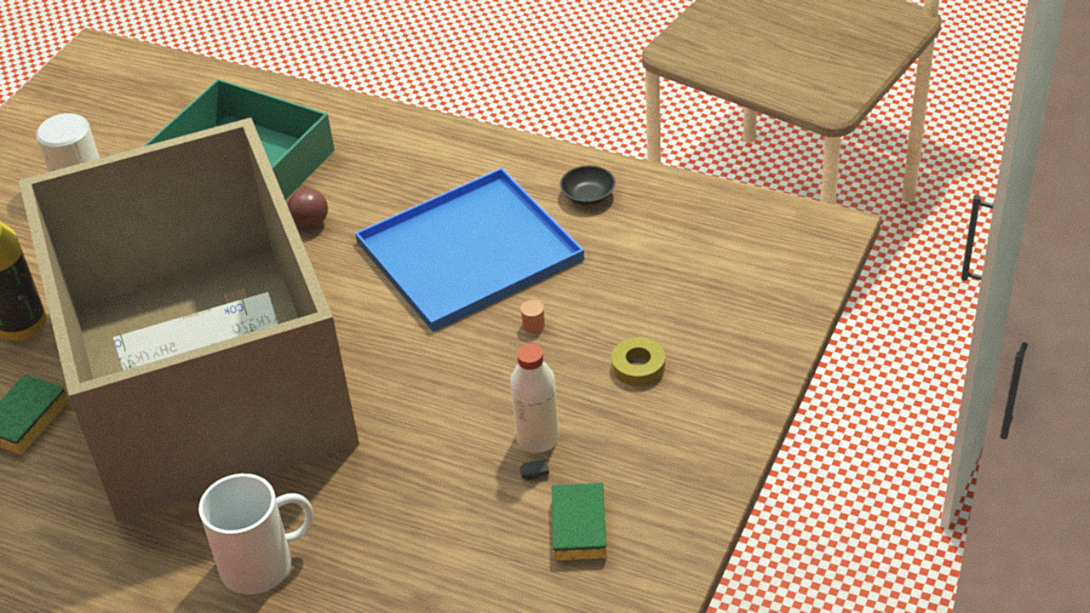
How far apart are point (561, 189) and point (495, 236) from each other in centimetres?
11.7

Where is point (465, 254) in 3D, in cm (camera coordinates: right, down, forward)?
(-10.8, -7.0, 228.3)

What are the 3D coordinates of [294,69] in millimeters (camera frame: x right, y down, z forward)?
(-589, -557, 3952)

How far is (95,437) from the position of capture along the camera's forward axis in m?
1.890

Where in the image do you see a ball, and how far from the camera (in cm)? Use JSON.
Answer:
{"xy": [307, 208], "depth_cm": 230.6}

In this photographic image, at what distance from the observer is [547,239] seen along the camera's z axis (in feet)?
7.531

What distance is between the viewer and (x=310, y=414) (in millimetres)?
1989

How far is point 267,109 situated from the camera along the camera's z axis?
2479 mm

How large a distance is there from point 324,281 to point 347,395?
0.316m

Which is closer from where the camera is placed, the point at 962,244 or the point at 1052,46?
the point at 1052,46

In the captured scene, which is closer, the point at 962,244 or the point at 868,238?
the point at 868,238

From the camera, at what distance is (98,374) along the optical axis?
7.096 feet

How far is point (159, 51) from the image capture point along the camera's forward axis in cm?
267.4

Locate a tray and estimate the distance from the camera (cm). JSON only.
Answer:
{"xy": [468, 248], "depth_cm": 229.3}

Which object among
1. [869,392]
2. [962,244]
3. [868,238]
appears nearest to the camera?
[868,238]

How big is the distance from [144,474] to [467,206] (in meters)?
0.633

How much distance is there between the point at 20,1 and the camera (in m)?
4.230

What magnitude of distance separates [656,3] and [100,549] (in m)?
2.455

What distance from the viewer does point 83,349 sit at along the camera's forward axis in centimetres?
214.8
